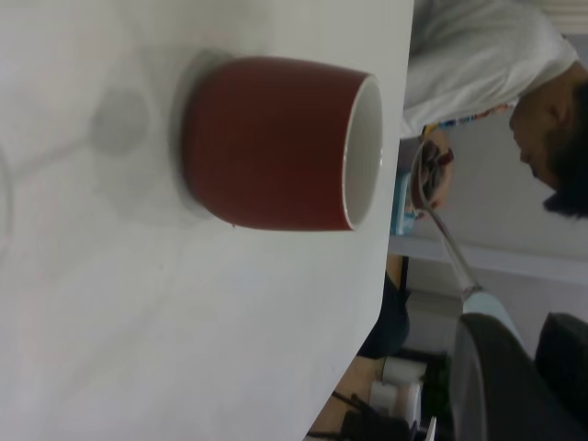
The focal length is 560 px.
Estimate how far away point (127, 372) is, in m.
0.273
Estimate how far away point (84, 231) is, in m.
0.232
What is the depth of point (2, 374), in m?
0.203
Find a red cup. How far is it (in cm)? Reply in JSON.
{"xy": [282, 133], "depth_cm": 25.6}
